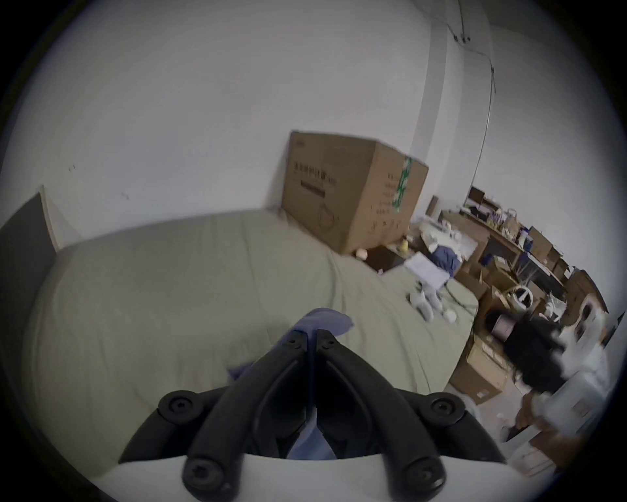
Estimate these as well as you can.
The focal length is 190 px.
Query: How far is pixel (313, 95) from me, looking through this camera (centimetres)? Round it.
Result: Looks like 86 cm.
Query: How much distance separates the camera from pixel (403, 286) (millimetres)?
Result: 684 mm, roughly.
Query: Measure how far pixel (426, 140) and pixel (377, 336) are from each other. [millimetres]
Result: My estimate is 2153 mm.
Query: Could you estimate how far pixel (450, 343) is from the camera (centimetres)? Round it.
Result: 46 cm, roughly.
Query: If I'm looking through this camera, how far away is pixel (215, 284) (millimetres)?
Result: It's 498 mm away.
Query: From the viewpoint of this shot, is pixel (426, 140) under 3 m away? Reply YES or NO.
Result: YES
